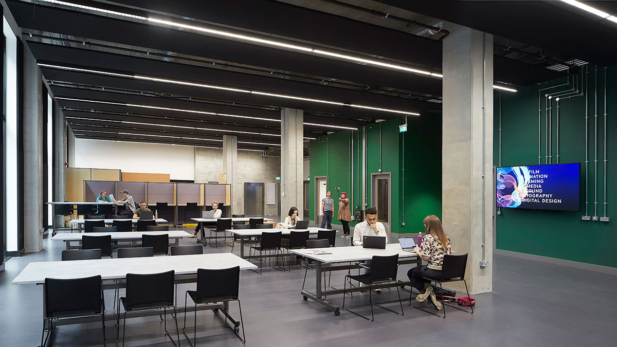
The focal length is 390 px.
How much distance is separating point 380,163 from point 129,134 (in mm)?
13100

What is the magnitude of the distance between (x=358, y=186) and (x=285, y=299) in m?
10.7

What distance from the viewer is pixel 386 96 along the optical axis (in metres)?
11.5

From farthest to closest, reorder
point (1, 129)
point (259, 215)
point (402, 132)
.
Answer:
point (259, 215), point (402, 132), point (1, 129)

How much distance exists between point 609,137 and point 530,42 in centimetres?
313

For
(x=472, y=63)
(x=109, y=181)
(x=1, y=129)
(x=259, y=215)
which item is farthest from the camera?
(x=259, y=215)

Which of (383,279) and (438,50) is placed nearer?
(383,279)

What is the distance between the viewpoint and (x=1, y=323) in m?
4.60

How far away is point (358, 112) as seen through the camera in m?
13.1

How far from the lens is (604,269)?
312 inches

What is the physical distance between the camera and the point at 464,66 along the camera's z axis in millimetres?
6293

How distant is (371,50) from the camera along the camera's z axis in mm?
7383

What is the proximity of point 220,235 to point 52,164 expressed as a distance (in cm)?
693

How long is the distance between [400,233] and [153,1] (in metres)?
11.2

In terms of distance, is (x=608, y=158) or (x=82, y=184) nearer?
(x=608, y=158)

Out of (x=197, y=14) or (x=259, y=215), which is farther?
(x=259, y=215)

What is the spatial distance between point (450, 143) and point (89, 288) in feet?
17.8

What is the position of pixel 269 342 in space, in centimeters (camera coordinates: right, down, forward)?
(-41, 176, 412)

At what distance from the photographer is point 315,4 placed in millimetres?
7418

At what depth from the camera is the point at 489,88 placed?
6.31 meters

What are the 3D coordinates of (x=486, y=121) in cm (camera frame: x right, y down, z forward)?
(284, -83, 627)

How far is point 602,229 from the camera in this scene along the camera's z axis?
805 centimetres

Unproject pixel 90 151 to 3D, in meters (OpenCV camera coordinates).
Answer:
(-12.49, -1.24, 22.55)
